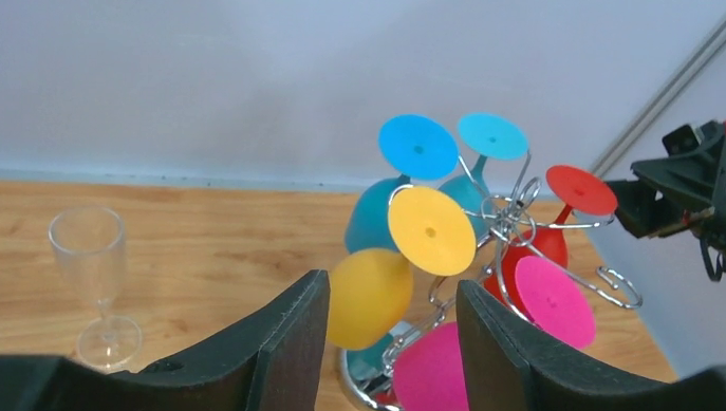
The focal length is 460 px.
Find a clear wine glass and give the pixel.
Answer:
(94,278)

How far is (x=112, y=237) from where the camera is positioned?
1.372 ft

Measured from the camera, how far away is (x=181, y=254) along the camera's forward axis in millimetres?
645

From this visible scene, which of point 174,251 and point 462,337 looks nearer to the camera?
point 462,337

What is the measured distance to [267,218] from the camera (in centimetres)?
73.5

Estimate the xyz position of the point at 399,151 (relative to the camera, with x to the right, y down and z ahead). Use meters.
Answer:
(0.033, -0.046, 0.399)

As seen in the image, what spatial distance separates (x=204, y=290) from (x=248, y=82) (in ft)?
0.961

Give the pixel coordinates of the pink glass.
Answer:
(432,378)

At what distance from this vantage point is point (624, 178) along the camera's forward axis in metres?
0.957

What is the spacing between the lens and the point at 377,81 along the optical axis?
0.708 metres

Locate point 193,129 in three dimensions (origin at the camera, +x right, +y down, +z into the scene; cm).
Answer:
(-24.9, -11.2, 69.6)

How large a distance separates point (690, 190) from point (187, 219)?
635 millimetres

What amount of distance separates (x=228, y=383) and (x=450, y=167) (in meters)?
0.354

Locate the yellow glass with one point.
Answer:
(370,292)

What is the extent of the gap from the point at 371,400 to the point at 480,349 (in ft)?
1.659

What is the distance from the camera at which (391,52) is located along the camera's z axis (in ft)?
2.218

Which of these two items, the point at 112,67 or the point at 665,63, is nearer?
the point at 112,67

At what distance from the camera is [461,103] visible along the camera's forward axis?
77.9 cm

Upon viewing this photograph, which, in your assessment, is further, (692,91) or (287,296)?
(692,91)

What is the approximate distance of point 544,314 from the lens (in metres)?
0.303
